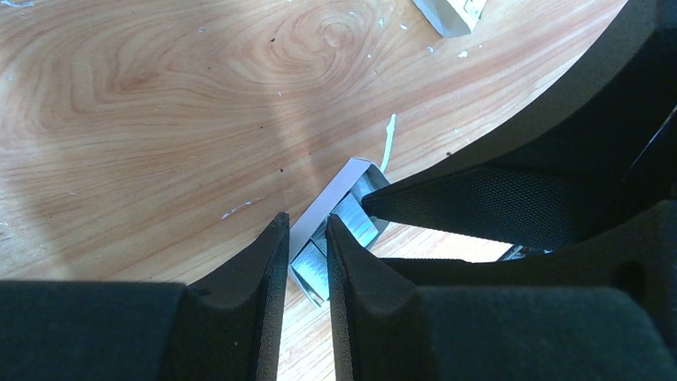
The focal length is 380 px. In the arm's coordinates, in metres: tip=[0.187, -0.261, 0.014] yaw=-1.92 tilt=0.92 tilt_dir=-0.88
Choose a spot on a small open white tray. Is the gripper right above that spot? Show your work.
Small open white tray: at (332, 197)
Where the gripper would land: (303, 221)
Offset right in the image ≈ 0.015 m
Offset up in the image ≈ 0.009 m
Image right, in the arm's axes = (cos(yaw), sin(yaw)) = (cos(-1.92), sin(-1.92)) = (-0.342, -0.940)
Image up, in the arm's axes = (-sin(yaw), cos(yaw)) = (0.940, -0.342)
Move = offset right × image right + offset up × image up = 0.015 × (-0.342, -0.940) + 0.009 × (0.940, -0.342) = (0.003, -0.017) m
Goal = tip + move = (0.187, -0.261) + (0.003, -0.017) = (0.190, -0.278) m
Distance to move = √(0.003² + (-0.017)²) = 0.017 m
Lined up (within 0.02 m)? 0.017 < 0.02, so yes
